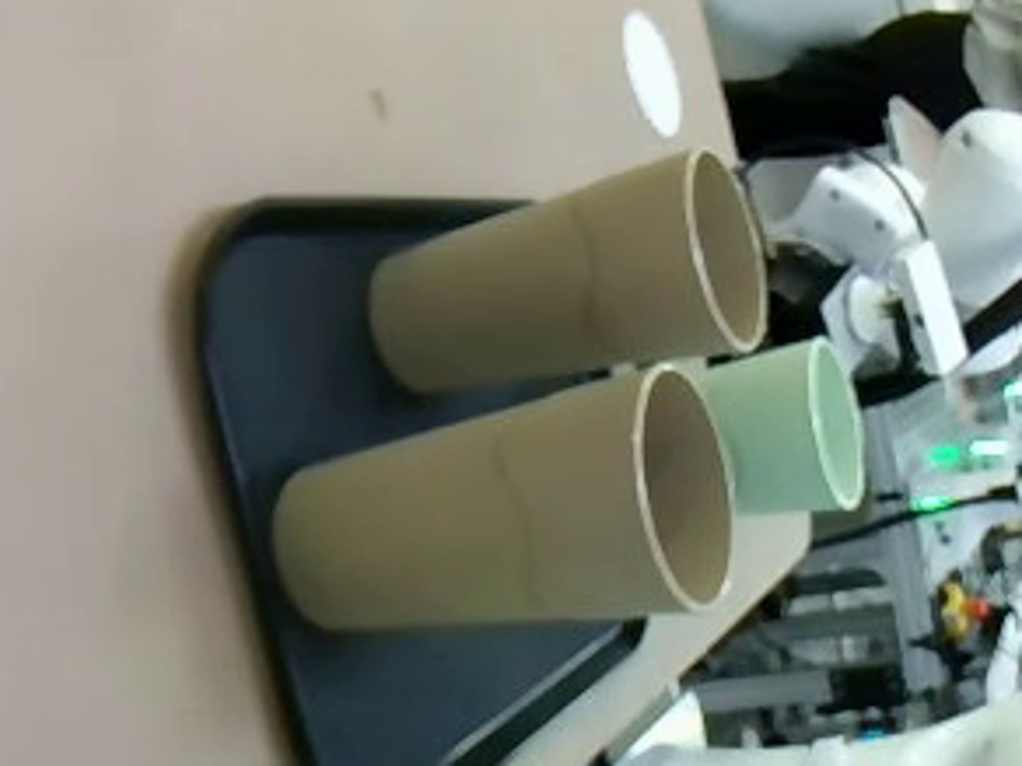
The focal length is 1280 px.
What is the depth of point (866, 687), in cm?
254.8
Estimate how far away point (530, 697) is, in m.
0.634
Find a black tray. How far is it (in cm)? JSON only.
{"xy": [400, 715], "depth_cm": 53.3}
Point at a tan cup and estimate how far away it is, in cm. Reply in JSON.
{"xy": [635, 267], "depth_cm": 48.2}
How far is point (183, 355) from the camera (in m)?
0.442
